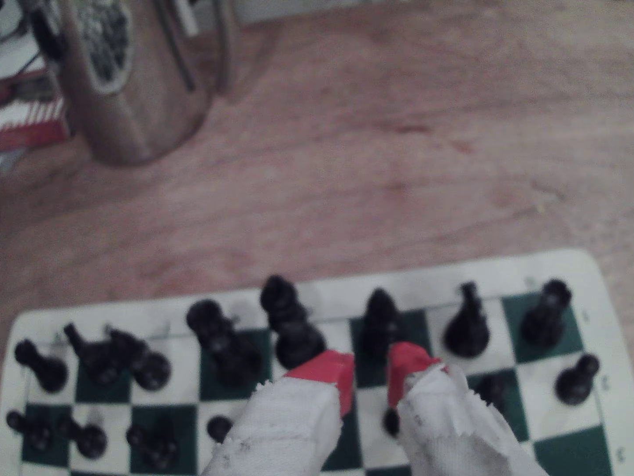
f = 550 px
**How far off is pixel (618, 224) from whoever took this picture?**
Approximately 26.9 centimetres

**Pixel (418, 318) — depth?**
Approximately 25.4 centimetres

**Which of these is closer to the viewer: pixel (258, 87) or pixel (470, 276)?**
Pixel (470, 276)

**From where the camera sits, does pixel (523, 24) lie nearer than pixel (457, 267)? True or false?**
False

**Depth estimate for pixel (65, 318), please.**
Approximately 28.1 centimetres

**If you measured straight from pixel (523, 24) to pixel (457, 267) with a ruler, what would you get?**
Approximately 26.2 centimetres

